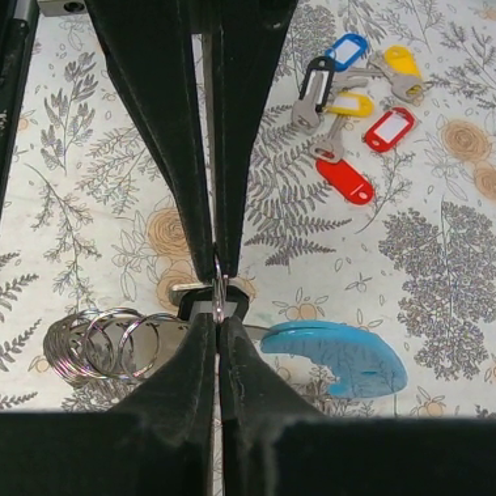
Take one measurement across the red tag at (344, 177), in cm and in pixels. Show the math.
Physical span ≈ 4.1 cm
Endpoints: (326, 161), (369, 200)
Span in the image = sqrt((369 - 326)^2 + (200 - 161)^2) = 58 px
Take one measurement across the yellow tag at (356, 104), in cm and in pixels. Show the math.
Physical span ≈ 3.4 cm
Endpoints: (332, 102), (374, 106)
Span in the image = sqrt((374 - 332)^2 + (106 - 102)^2) = 42 px
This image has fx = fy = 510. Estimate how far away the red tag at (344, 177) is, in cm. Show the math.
Depth = focal length * physical span / span in the image = 510 * 4.1 / 58 = 36.1 cm
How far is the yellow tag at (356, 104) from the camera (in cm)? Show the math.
Depth = focal length * physical span / span in the image = 510 * 3.4 / 42 = 41.3 cm
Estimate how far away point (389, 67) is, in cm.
41.7
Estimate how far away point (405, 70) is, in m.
0.417
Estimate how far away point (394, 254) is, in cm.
34.6
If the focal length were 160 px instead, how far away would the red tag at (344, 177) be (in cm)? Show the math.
Depth = focal length * physical span / span in the image = 160 * 4.1 / 58 = 11.3 cm
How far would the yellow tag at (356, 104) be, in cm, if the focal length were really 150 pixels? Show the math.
Depth = focal length * physical span / span in the image = 150 * 3.4 / 42 = 12.1 cm
